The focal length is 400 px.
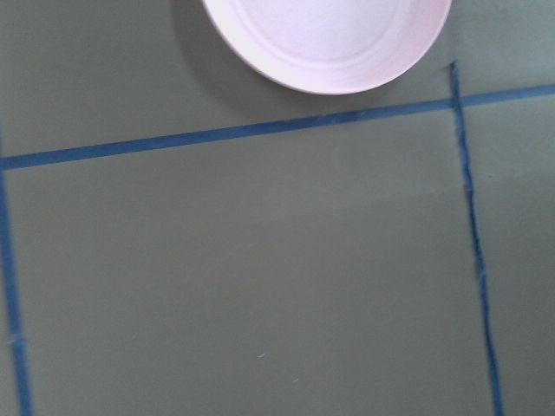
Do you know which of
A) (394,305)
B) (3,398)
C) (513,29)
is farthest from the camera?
(513,29)

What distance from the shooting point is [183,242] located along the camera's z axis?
0.321 m

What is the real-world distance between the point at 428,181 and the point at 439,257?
70 millimetres

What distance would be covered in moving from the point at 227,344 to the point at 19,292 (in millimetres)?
161

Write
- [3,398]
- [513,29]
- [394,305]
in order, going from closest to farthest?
[3,398] < [394,305] < [513,29]

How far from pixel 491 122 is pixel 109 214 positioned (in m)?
0.348

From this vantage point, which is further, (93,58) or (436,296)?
(436,296)

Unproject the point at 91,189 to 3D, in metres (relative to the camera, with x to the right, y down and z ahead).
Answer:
(-0.142, -0.016, 0.307)

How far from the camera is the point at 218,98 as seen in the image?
0.325m

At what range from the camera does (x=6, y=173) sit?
294mm

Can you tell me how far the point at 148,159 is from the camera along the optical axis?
1.035 feet

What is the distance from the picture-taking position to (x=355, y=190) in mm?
352

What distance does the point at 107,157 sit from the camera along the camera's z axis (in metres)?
0.309

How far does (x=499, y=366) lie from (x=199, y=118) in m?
0.357

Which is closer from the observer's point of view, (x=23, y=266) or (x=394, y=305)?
(x=23, y=266)

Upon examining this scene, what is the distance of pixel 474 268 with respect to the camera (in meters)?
0.377

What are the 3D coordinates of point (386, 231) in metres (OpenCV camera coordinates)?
(0.096, 0.019, 0.358)

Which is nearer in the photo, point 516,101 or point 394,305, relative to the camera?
point 394,305

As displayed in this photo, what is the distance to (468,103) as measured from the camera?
374 mm

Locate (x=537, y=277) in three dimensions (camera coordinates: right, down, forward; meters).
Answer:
(0.253, 0.066, 0.392)

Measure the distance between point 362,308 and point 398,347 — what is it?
0.050m

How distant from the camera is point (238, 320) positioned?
1.085 feet

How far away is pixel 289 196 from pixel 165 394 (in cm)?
18.7
